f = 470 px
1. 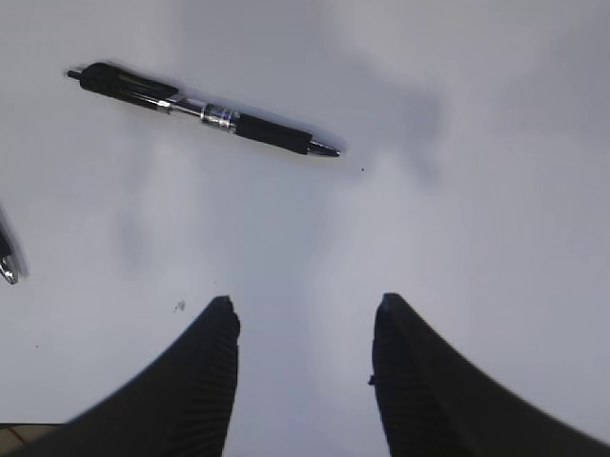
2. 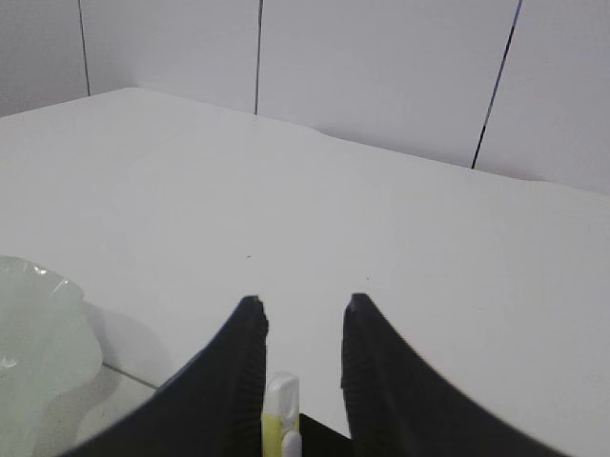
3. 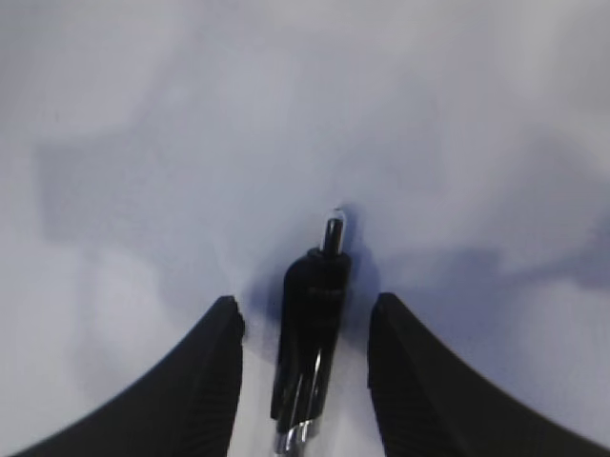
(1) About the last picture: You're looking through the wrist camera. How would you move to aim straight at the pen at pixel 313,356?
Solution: right 0.1 inches, then down 0.3 inches
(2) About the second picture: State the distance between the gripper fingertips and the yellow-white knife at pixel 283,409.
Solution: approximately 2.7 inches
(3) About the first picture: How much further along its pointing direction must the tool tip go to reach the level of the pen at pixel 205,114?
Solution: approximately 5.4 inches
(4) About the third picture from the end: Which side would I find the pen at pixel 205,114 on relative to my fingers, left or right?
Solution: left
